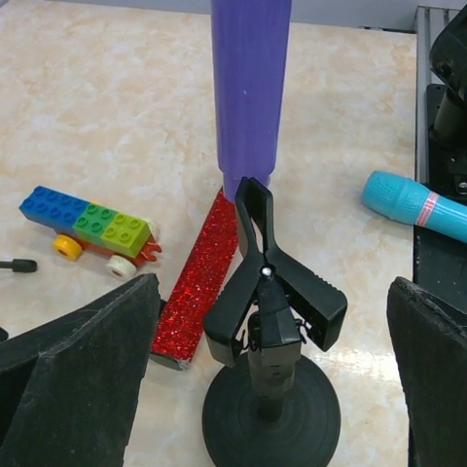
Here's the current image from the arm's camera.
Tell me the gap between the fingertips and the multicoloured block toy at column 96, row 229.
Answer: 287 mm.
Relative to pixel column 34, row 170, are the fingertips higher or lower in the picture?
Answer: Lower.
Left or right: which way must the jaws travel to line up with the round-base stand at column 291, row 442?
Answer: Right.
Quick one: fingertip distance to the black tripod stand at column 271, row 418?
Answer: 211 mm.
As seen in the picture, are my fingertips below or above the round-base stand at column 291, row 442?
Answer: Above.
